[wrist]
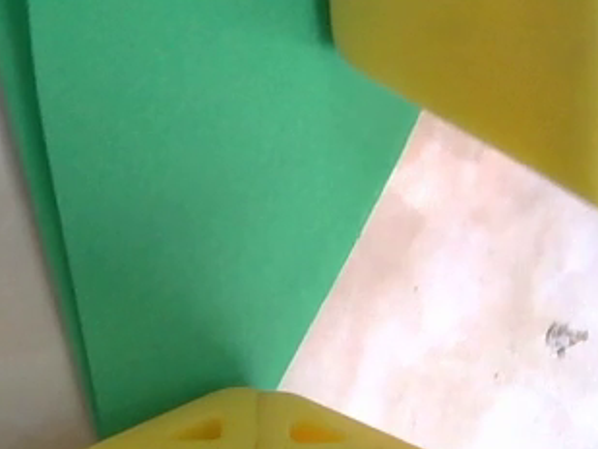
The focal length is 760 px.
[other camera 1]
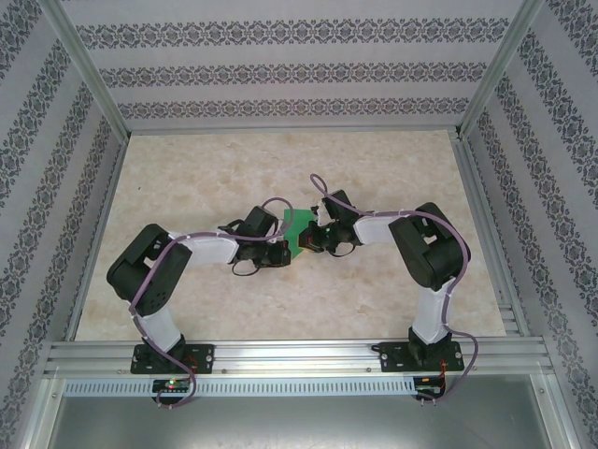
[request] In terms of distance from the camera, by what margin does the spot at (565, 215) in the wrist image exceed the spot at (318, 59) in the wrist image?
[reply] 38 mm
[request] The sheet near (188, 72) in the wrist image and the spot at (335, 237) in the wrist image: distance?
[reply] 30 mm
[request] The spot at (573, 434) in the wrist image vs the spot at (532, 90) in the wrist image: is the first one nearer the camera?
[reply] no
